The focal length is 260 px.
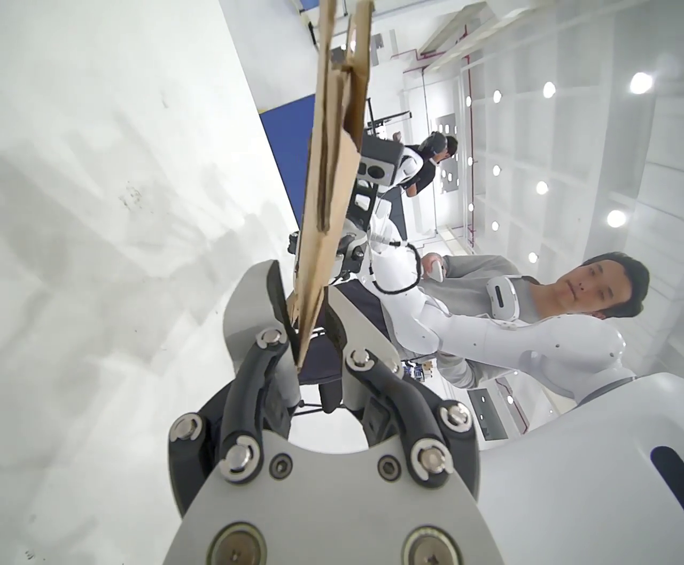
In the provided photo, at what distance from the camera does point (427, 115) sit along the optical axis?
6487 mm

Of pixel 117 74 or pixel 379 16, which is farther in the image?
pixel 379 16

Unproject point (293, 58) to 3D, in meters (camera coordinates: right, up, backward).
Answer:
(-0.576, 3.379, -3.598)

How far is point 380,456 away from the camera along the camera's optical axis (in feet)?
0.198

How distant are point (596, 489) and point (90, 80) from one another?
1.989 feet

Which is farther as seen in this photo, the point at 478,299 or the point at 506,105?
the point at 506,105

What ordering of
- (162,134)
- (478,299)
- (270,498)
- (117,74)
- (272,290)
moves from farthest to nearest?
(478,299) → (162,134) → (117,74) → (272,290) → (270,498)

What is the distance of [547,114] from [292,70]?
4610 millimetres

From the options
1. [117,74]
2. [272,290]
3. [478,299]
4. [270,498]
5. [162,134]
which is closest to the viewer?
[270,498]

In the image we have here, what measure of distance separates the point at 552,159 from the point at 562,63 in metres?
1.557

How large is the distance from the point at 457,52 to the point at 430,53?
109.3 centimetres

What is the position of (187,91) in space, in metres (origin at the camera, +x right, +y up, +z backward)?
(-0.185, 0.251, -0.309)

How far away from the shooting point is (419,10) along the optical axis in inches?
171.45

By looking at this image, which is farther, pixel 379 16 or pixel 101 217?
pixel 379 16

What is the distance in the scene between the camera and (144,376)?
19.9 centimetres

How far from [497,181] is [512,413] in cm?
565.2

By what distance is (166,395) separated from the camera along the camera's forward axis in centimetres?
21.5

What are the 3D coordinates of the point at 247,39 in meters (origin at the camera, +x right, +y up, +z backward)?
(-0.785, 2.281, -2.199)

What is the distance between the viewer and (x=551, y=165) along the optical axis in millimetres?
4640

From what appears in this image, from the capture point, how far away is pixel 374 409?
0.268ft

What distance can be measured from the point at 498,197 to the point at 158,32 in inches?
300.69

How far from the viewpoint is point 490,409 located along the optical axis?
6161 mm

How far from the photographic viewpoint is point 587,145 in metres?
3.886
